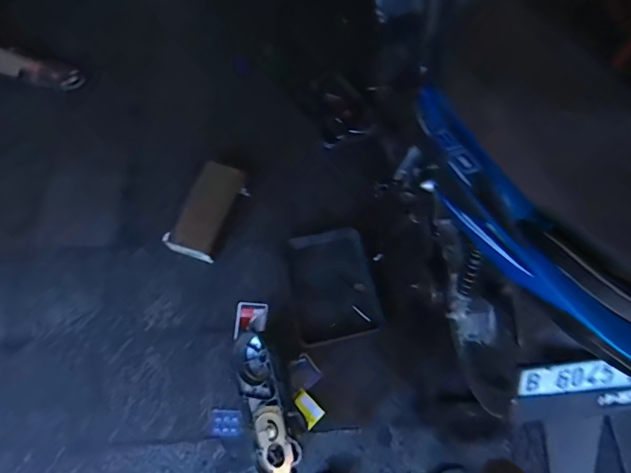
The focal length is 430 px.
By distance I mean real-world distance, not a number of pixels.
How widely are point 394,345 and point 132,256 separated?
3.086 feet

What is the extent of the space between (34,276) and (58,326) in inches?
7.30

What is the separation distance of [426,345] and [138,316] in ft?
2.91

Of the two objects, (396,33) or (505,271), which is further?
(396,33)

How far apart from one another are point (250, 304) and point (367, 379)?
421mm

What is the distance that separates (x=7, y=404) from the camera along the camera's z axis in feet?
4.08

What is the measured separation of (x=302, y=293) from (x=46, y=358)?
2.563 ft

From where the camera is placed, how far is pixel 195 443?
1203mm

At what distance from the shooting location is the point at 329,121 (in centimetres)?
152.9

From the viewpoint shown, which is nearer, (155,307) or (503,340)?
(503,340)

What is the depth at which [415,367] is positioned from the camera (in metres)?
1.26

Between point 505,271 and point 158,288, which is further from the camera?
point 158,288

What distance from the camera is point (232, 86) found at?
5.076 feet

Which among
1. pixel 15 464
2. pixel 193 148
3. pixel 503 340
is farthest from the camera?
pixel 193 148

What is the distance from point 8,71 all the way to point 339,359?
1572 millimetres

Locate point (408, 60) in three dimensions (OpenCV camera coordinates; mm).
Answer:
(289, -545, 1301)

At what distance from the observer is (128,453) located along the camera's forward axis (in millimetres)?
1189

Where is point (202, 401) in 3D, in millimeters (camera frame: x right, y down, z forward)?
(-327, 476, 1255)

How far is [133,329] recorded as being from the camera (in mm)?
1317

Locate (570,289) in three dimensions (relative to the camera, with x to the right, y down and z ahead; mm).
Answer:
(347, 71, 578)

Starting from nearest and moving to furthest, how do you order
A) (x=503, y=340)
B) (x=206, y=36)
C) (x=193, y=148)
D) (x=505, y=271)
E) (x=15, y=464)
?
(x=505, y=271), (x=503, y=340), (x=15, y=464), (x=193, y=148), (x=206, y=36)

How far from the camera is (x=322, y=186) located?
1519 mm

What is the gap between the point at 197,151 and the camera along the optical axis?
1.71 meters
